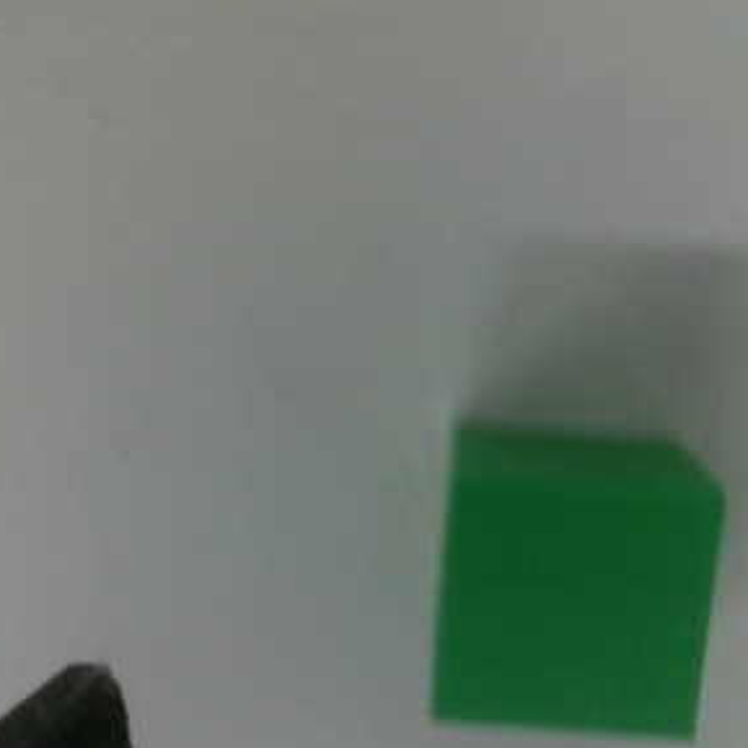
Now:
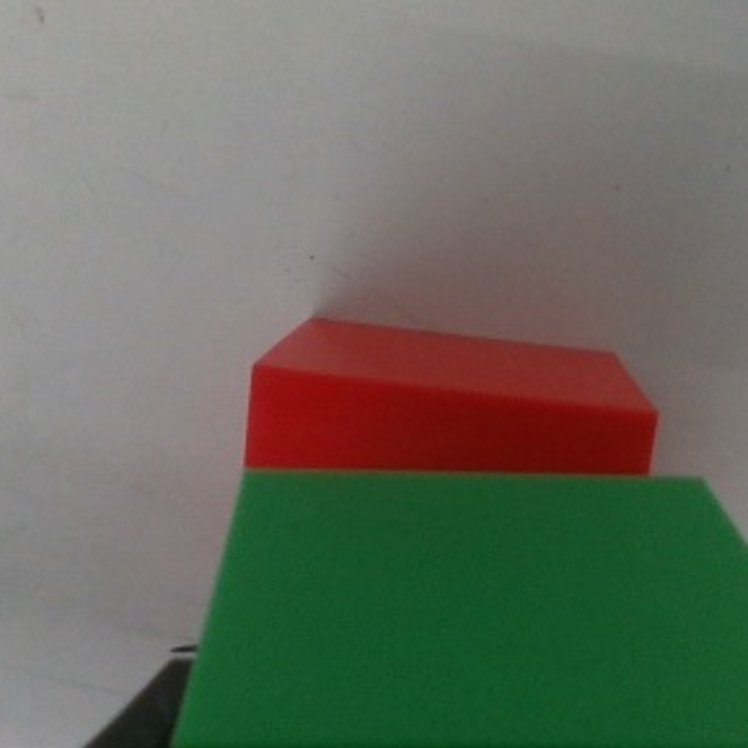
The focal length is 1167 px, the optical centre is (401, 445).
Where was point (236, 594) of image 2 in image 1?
on the gripper
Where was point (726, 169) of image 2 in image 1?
out of view
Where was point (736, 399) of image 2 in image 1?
out of view
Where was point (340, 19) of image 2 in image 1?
out of view
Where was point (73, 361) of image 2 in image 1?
out of view
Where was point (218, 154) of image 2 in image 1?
out of view
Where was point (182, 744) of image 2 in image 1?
on the gripper
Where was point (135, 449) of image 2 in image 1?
out of view
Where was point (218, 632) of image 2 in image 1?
on the gripper
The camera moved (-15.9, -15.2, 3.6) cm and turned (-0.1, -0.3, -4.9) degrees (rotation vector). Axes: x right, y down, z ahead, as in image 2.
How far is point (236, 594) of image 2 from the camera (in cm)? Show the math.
Match in image 1: it moves with the camera, so can't triangulate
Estimated depth ≈ 10.3 cm
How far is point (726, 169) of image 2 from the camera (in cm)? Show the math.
Match in image 1: out of view, so can't triangulate
Estimated depth ≈ 17.8 cm
